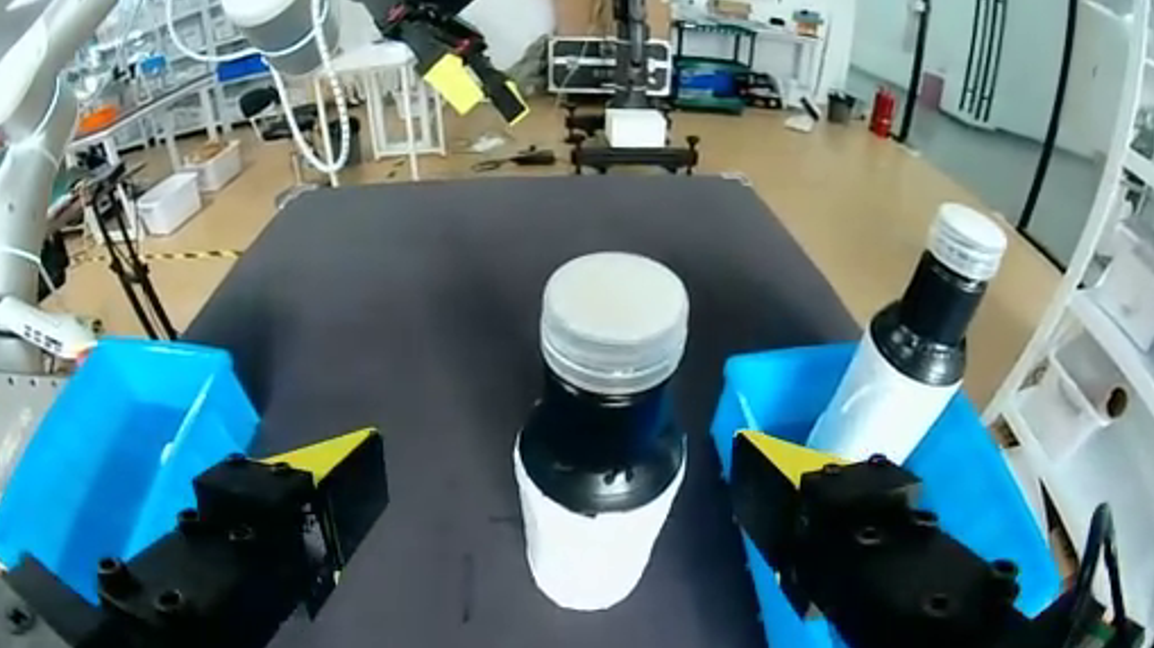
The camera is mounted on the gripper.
Would a student be correct in claiming the camera is closer to the cap at (613,313) than to the bottle at (905,374)? yes
Would lifting the bottle at (905,374) straight up in the picture leave it on the left side of the image? no
Would it be a mistake to say the bottle at (905,374) is farther from the camera than the cap at (613,313)? no
Pulling a string tight with the bottle at (905,374) as the anchor and the cap at (613,313) as the far end, which way does it stretch in the image, left or right? left
